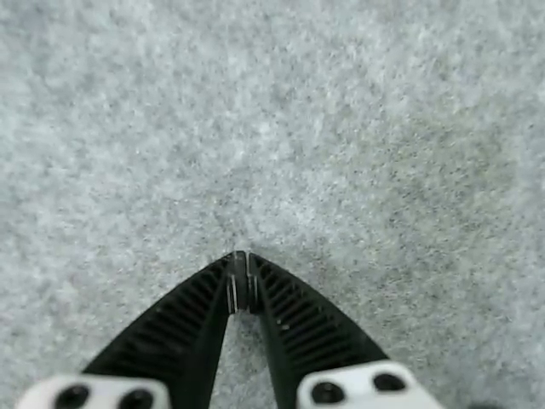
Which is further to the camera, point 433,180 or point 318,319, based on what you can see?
point 433,180

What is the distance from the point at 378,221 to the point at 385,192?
0.033 ft

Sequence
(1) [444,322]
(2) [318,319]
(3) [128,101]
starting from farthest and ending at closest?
1. (1) [444,322]
2. (3) [128,101]
3. (2) [318,319]

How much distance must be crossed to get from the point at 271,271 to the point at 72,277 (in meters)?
0.066

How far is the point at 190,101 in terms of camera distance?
119 millimetres

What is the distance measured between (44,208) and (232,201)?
59 millimetres

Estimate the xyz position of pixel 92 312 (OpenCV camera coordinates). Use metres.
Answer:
(-0.057, 0.038, 0.130)

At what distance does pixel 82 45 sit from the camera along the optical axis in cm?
11.5

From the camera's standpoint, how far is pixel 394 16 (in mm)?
119

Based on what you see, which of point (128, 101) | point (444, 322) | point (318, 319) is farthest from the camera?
point (444, 322)

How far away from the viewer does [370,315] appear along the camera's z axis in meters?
0.138

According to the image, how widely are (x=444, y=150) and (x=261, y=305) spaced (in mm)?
78

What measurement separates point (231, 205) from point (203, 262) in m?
0.021

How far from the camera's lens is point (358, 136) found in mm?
125

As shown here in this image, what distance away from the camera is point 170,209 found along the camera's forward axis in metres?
0.125

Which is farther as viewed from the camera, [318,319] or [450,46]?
[450,46]

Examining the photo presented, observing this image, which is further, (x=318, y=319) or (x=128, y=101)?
(x=128, y=101)

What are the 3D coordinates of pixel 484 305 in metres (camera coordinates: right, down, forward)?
(0.080, 0.038, 0.140)

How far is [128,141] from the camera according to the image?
0.121m

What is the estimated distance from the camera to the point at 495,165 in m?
0.130

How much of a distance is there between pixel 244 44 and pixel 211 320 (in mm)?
80

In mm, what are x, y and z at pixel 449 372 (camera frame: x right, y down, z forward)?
(70, 65, 145)

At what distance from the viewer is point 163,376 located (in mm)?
78
